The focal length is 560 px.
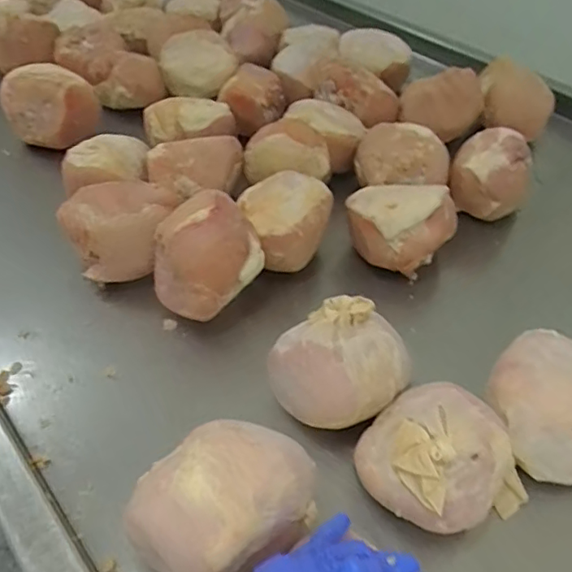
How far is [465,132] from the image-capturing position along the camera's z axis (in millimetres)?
889

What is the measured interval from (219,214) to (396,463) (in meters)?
0.295

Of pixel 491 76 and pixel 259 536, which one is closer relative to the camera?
pixel 259 536

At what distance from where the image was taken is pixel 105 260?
63.6cm

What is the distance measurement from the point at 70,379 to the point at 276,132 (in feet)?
1.369

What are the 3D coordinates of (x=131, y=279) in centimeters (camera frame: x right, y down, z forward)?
(-18.0, -0.8, 65.3)

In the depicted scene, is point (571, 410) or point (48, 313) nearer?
point (571, 410)

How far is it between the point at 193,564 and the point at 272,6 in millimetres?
1005

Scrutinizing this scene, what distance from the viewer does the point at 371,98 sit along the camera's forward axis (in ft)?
2.753

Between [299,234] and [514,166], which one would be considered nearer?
[299,234]

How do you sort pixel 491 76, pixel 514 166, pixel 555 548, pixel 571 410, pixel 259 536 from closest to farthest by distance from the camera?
pixel 259 536, pixel 571 410, pixel 555 548, pixel 514 166, pixel 491 76

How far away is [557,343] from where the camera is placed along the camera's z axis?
0.547 metres

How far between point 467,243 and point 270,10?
0.614 metres

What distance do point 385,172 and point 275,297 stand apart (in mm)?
226

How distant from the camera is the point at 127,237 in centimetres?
62.9

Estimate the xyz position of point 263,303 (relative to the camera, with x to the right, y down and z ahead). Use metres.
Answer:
(-0.027, 0.021, 0.670)

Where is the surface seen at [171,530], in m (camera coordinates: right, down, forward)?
(-0.077, 0.165, 0.377)

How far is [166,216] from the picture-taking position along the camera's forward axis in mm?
628

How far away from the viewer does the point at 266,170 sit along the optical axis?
2.477 ft

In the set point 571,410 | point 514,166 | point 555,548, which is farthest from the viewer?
point 514,166

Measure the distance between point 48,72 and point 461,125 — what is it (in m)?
0.642

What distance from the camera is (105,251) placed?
629 mm

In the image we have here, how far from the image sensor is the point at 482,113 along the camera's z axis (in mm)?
876
